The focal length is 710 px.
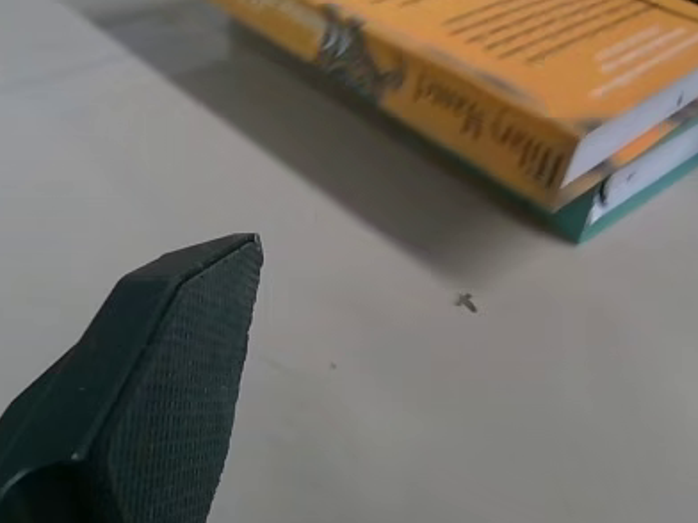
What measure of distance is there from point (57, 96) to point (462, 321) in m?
0.194

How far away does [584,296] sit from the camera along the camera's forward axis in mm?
233

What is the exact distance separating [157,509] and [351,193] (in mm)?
199

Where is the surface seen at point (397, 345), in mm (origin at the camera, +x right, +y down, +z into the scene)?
(15, 25, 210)

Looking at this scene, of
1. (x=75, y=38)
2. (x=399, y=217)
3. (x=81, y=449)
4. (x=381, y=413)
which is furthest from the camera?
(x=75, y=38)

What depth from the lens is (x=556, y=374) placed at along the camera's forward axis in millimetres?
207

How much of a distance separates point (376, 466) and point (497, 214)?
0.381ft

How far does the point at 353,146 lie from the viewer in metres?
0.288

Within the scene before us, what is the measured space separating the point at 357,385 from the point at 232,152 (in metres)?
0.121

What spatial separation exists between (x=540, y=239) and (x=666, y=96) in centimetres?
7.6

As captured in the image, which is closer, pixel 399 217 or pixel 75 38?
pixel 399 217

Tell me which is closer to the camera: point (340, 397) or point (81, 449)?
point (81, 449)

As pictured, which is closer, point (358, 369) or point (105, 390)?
point (105, 390)

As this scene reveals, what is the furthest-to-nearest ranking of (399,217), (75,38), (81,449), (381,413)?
(75,38) → (399,217) → (381,413) → (81,449)

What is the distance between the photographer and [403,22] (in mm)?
258

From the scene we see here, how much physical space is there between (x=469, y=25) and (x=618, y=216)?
95 mm

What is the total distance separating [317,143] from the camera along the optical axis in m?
0.288

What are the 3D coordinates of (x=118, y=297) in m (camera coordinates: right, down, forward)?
(-0.024, 0.004, 0.078)

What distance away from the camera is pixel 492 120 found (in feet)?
0.745

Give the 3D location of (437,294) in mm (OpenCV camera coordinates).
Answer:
(29, 10, 227)

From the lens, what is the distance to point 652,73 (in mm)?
251

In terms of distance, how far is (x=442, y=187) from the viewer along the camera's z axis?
27.1 centimetres

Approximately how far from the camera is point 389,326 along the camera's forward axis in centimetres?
21.5
